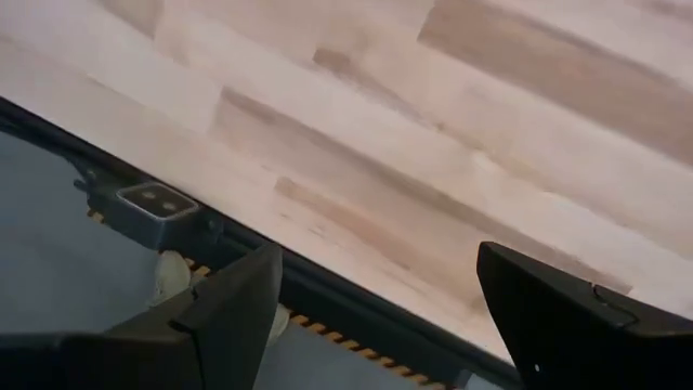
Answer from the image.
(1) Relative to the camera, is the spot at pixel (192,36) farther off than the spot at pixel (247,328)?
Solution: yes
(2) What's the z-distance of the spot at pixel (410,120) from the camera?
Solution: 25 cm
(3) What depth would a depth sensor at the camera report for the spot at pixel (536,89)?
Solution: 24 cm
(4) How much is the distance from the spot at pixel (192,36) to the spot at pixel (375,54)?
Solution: 14 cm
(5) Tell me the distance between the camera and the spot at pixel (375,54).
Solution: 25 cm
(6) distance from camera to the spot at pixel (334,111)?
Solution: 26 cm
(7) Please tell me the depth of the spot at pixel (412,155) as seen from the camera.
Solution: 26 cm
